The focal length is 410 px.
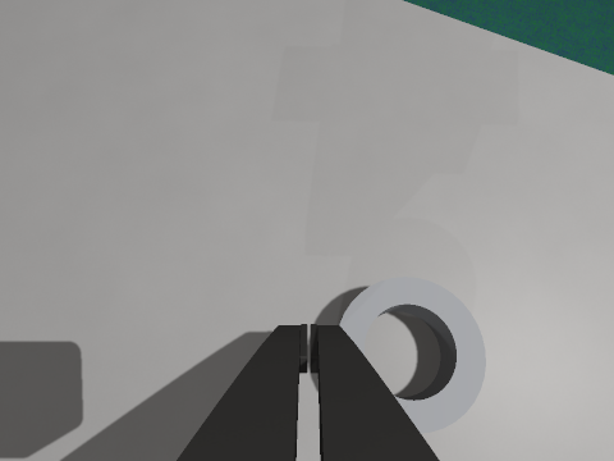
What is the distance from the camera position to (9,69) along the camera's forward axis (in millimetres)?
205

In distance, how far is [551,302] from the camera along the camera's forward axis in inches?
6.41

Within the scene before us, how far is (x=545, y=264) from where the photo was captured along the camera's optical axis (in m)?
0.17

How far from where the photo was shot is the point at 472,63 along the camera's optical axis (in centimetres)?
20.2

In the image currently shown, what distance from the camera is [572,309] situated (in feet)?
0.53

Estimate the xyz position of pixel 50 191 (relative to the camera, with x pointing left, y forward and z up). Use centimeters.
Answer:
(11.3, 18.3, 1.7)

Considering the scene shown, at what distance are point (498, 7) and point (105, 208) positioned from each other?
4.574 ft

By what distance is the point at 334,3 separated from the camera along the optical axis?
0.711 feet

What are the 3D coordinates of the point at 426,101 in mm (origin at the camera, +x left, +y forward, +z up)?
(-58, 195, 62)

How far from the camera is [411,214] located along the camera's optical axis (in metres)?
0.18

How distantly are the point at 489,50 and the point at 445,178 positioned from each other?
0.08 m

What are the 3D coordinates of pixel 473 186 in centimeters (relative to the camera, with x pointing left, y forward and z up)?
(-7.5, 18.0, 2.0)

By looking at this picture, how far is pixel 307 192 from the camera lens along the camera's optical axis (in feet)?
0.59

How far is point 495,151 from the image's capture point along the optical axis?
186 millimetres

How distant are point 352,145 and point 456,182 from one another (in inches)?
1.96
